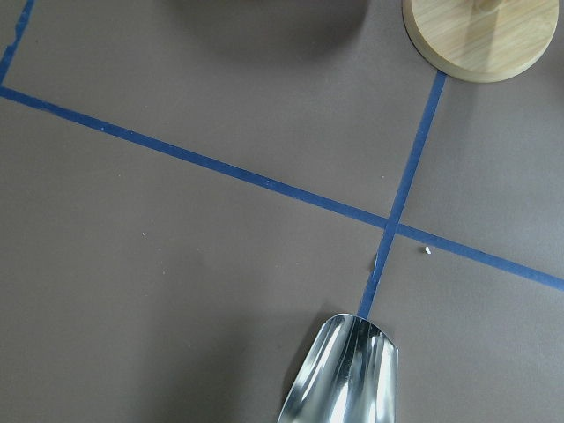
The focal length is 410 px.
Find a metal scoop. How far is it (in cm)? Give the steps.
Pixel: (345, 382)
Endpoints: (300, 368), (397, 368)
Span in the image = 397 - 300 = 97 px
True span ~ 8.7 cm
Depth = focal length * true span / span in the image = 410 * 8.7 / 97 = 36.8 cm
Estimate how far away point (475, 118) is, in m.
0.39
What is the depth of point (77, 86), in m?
0.39
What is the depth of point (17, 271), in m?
0.37
